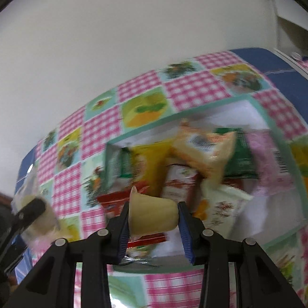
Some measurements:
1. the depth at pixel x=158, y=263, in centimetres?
16.3 centimetres
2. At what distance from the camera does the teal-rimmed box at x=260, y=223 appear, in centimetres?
14.1 centimetres
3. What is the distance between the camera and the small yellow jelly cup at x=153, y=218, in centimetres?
10.2 centimetres
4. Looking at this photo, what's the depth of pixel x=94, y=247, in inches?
2.4 inches
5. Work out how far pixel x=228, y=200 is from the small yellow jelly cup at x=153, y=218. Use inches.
3.9 inches
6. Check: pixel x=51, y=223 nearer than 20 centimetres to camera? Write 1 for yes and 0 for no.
1
